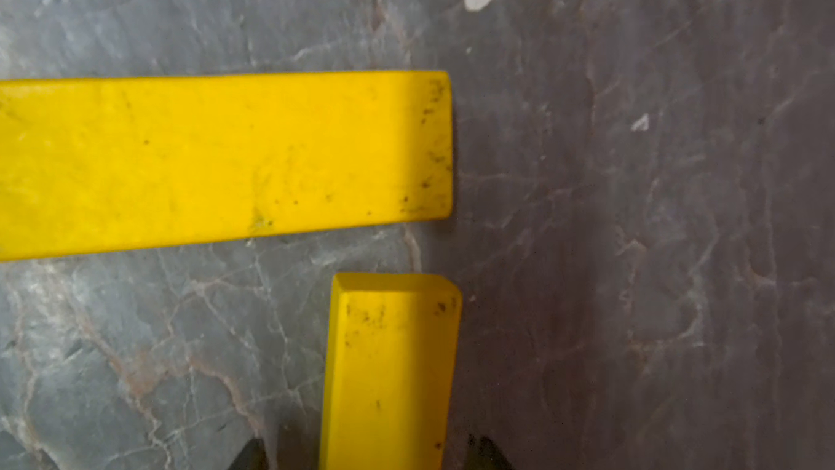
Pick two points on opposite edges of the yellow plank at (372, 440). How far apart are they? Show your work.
Actual size ~ 2.7 cm
Edges: (321, 436), (444, 446)
Size in pixels = sqrt((444 - 321)**2 + (446 - 436)**2) = 123 px
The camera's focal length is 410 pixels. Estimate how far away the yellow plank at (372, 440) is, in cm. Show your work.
Depth = focal length * actual size / size in pixels = 410 * 2.7 / 123 = 9.0 cm
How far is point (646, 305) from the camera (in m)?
0.13
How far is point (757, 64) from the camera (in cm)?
12.6
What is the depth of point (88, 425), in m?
0.10
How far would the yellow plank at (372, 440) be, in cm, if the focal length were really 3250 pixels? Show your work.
Depth = focal length * actual size / size in pixels = 3250 * 2.7 / 123 = 71.3 cm
